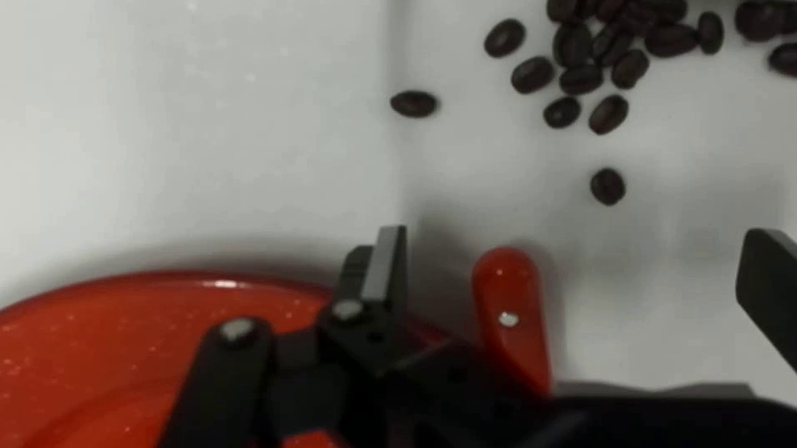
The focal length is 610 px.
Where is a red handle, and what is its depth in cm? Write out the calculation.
Pixel: (509, 301)
Edges: (477, 325), (544, 318)
Size in the image = √((544 − 477)² + (325 − 318)²) = 67 px
Physical size ≈ 1.8 cm
Depth = focal length × physical size ÷ size in the image = 610 × 1.8 ÷ 67 = 16.4 cm
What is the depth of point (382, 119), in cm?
16.0
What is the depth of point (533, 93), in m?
0.16
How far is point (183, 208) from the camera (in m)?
0.17
